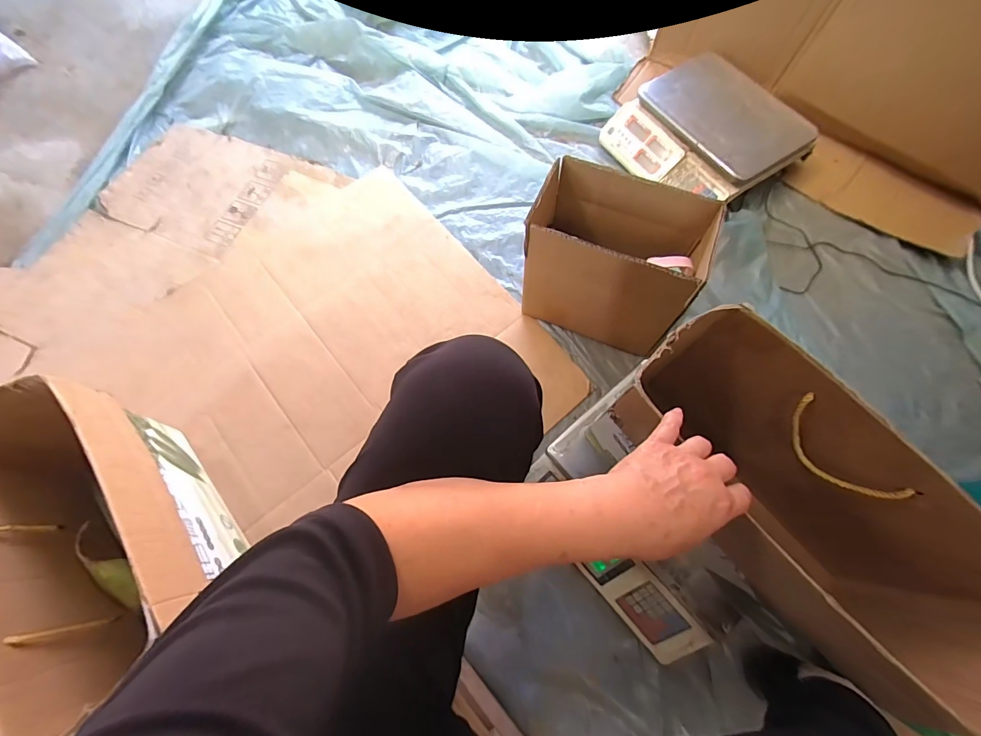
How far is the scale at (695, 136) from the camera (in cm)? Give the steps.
Edges: (639, 86), (766, 179)
Real span ~ 34.4 cm
Span in the image = sqrt((766 - 639)**2 + (179 - 86)**2) = 157 px
Focal length ~ 420 px
Depth = focal length * real span / span in the image = 420 * 34.4 / 157 = 92.0 cm
